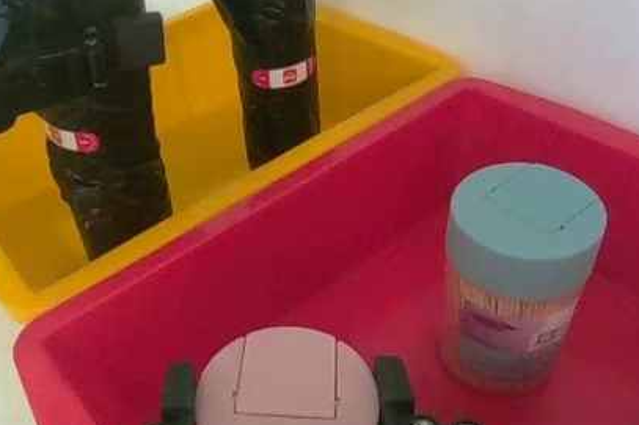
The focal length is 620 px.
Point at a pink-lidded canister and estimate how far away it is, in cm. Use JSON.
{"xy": [283, 419], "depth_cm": 15.6}
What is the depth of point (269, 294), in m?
0.271
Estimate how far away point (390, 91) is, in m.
0.345
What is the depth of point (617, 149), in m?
0.247
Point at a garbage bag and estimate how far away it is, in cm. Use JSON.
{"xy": [94, 137], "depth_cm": 25.5}
